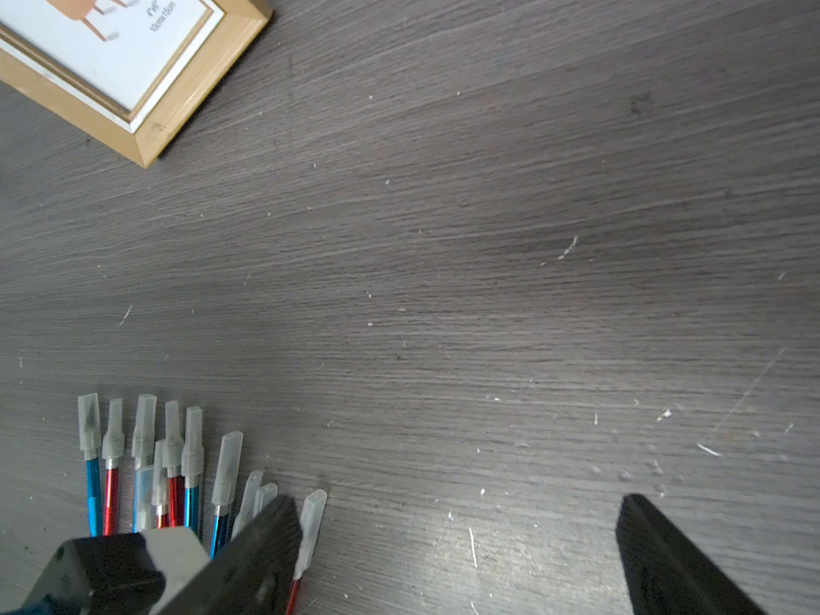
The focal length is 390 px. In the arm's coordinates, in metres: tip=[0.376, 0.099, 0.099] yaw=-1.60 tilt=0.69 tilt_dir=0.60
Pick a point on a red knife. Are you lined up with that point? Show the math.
Red knife: at (293, 595)
Going straight down, the gripper lands at: (556, 429)
Offset right in the image ≈ -0.022 m
Offset up in the image ≈ -0.006 m
Image right, in the arm's axes = (cos(yaw), sin(yaw)) = (cos(-1.60), sin(-1.60)) = (-0.029, -1.000)
Image up, in the arm's axes = (-sin(yaw), cos(yaw)) = (1.000, -0.029)
Move = offset right × image right + offset up × image up = -0.022 × (-0.029, -1.000) + (-0.006) × (1.000, -0.029) = (-0.005, 0.022) m
Goal = tip + move = (0.376, 0.099) + (-0.005, 0.022) = (0.371, 0.121) m
Length of the move = √((-0.005)² + 0.022²) = 0.023 m
Lined up (within 0.02 m)? 0.023 ≥ 0.02, so no
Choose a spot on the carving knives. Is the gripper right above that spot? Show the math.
Carving knives: at (161, 484)
Going straight down, the gripper lands at: (556, 429)
Offset right in the image ≈ -0.262 m
Offset up in the image ≈ -0.060 m
Image right, in the arm's axes = (cos(yaw), sin(yaw)) = (cos(-1.60), sin(-1.60)) = (-0.029, -1.000)
Image up, in the arm's axes = (-sin(yaw), cos(yaw)) = (1.000, -0.029)
Move = offset right × image right + offset up × image up = -0.262 × (-0.029, -1.000) + (-0.060) × (1.000, -0.029) = (-0.052, 0.264) m
Goal = tip + move = (0.376, 0.099) + (-0.052, 0.264) = (0.324, 0.363) m
Length of the move = √((-0.052)² + 0.264²) = 0.269 m
Lined up (within 0.02 m)? 0.269 ≥ 0.02, so no
